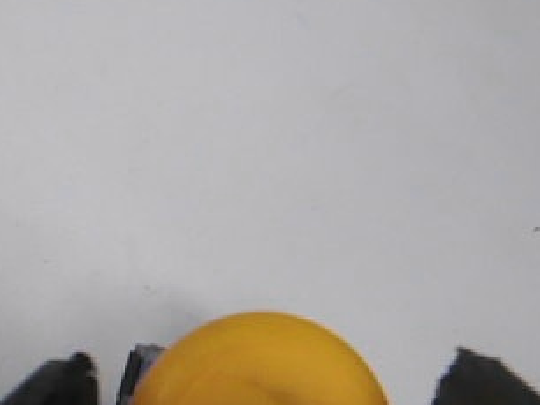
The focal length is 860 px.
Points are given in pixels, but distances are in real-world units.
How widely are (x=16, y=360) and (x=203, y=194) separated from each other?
5.4 centimetres

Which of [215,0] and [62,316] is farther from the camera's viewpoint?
[215,0]

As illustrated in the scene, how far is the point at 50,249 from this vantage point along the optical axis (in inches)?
7.32

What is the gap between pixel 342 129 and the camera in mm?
209

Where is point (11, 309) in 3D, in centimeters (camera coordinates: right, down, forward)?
(-5.4, 2.2, 18.1)

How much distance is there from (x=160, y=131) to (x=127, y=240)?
27 mm

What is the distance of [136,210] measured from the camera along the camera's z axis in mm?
193

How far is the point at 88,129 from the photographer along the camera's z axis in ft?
0.64

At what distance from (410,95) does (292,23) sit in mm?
34

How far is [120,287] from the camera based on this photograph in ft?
0.61

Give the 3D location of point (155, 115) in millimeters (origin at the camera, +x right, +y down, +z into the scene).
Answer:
(-26, -20, 199)

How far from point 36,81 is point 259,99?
51mm

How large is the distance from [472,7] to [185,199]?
92 mm

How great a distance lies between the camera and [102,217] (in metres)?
0.19

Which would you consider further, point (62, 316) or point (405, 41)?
point (405, 41)

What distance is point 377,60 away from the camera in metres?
0.21

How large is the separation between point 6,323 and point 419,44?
0.393 ft

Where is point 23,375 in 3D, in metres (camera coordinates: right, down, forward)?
(-0.051, 0.036, 0.179)

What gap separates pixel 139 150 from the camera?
19.6 cm

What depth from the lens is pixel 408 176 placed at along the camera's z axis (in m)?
0.21

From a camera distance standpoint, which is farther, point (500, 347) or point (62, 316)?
point (500, 347)
